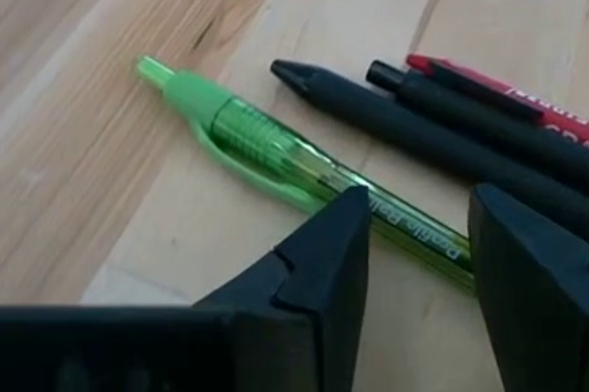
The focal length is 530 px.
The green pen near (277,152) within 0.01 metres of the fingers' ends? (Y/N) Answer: N
